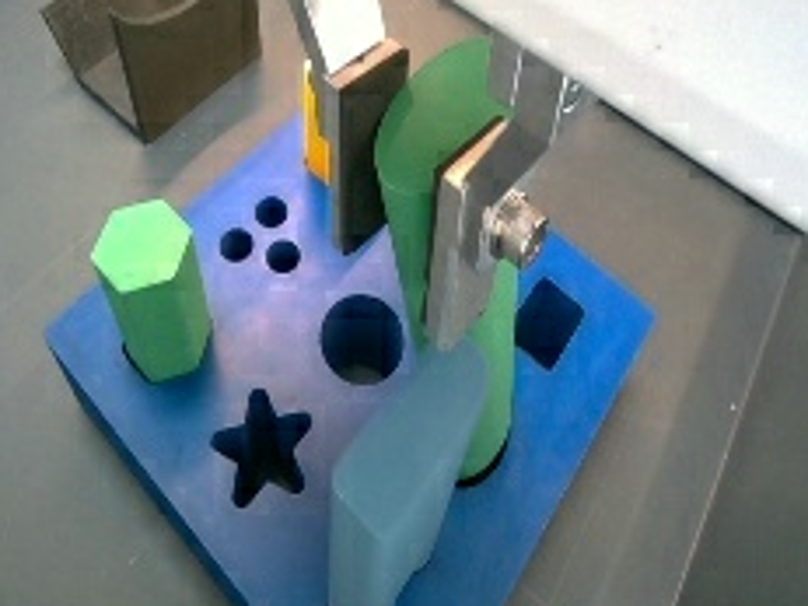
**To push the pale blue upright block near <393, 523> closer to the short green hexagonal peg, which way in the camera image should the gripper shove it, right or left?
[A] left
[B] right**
[A]

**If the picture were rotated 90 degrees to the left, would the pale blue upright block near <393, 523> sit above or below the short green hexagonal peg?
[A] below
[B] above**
[B]

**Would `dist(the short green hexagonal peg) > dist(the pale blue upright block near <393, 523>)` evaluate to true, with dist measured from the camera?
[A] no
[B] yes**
[B]

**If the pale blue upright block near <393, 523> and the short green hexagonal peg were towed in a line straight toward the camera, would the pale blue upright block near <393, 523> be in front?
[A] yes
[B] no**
[A]

